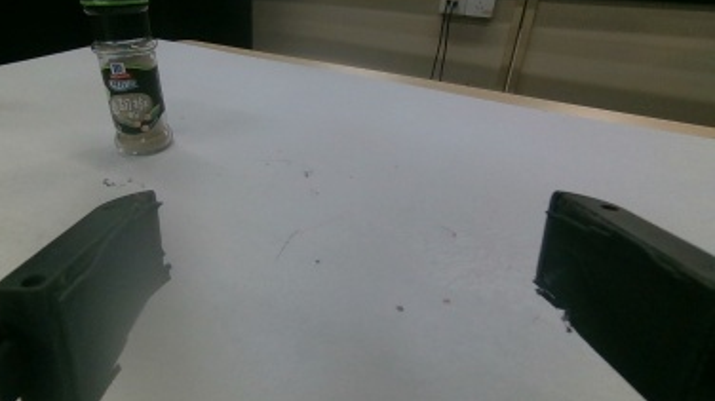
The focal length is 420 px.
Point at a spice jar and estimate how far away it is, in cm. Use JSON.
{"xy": [122, 46], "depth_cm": 27.1}
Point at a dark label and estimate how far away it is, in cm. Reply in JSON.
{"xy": [132, 80], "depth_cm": 27.9}
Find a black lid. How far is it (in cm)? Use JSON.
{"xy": [115, 8], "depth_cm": 26.1}
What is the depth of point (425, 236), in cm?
22.4
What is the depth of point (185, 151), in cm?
30.9
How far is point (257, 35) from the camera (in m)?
1.784
